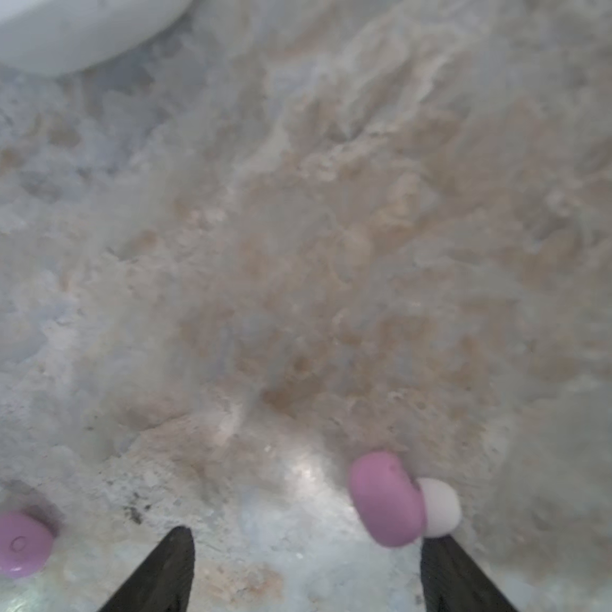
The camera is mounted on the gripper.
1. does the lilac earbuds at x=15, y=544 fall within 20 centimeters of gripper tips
yep
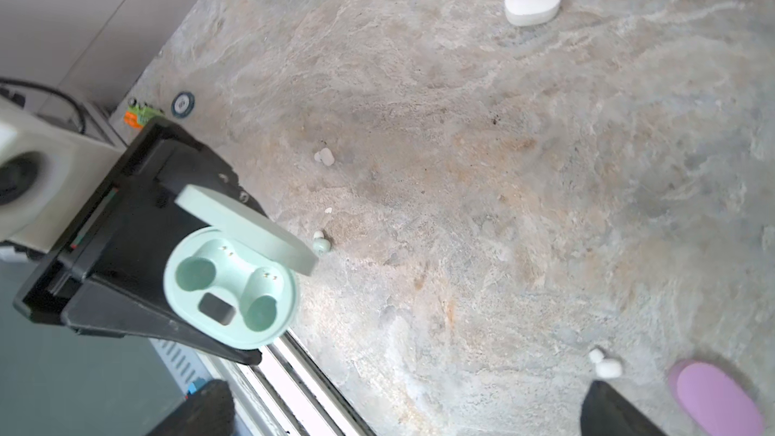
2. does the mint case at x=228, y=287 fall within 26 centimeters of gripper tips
yep
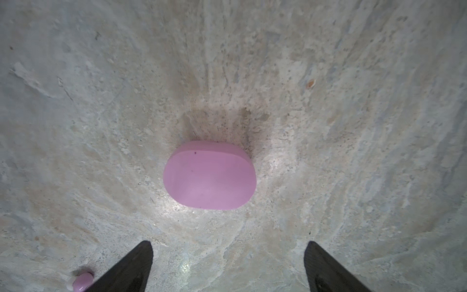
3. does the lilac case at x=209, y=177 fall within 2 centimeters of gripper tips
nope
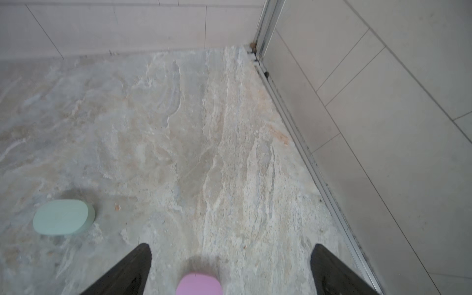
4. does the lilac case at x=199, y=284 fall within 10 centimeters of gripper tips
nope
